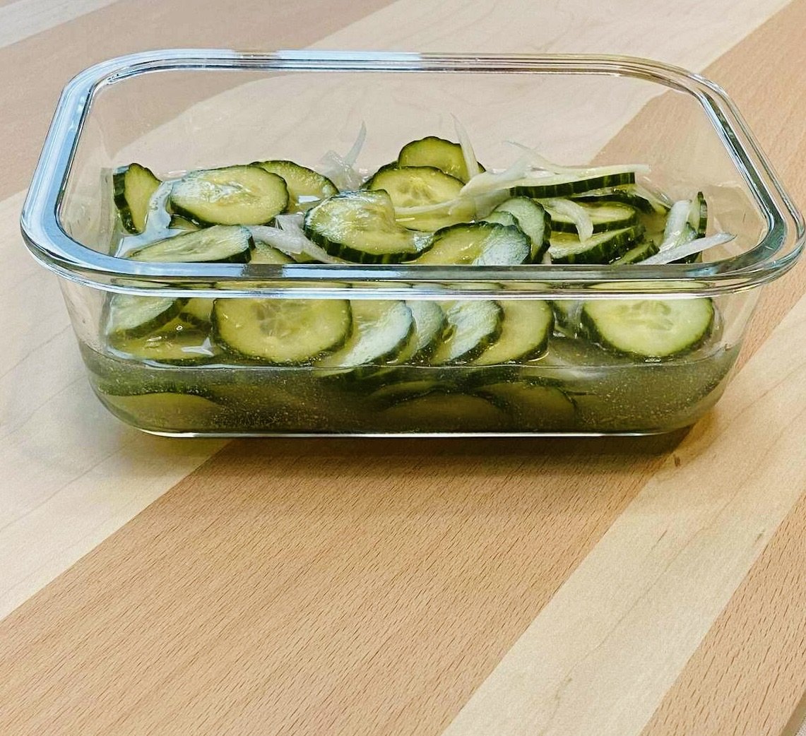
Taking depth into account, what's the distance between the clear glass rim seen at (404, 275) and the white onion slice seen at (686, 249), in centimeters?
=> roughly 10.2 cm
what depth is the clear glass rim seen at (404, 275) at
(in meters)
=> I'd estimate 0.367 m.
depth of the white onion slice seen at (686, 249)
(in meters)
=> It's about 0.423 m away.
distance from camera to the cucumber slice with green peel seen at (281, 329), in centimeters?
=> It's about 38.2 cm away.
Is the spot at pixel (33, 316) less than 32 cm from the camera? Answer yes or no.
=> No.
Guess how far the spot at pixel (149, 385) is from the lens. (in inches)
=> It's about 15.1 in away.
